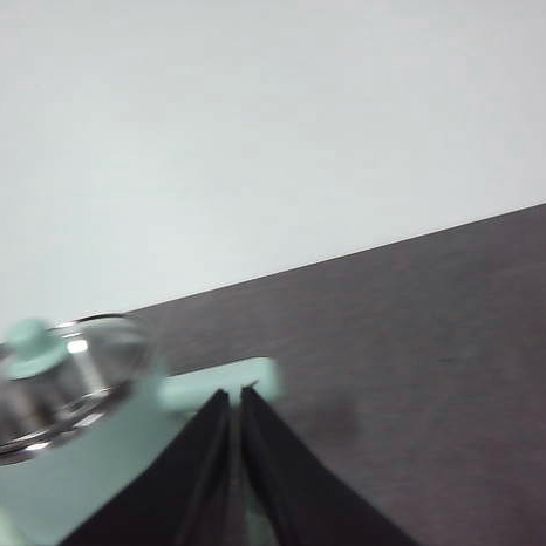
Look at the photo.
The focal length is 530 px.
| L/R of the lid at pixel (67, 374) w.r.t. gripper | left |
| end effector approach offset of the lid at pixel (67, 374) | 22 centimeters |
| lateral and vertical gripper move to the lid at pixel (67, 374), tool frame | 12 centimeters to the left and 12 centimeters down |
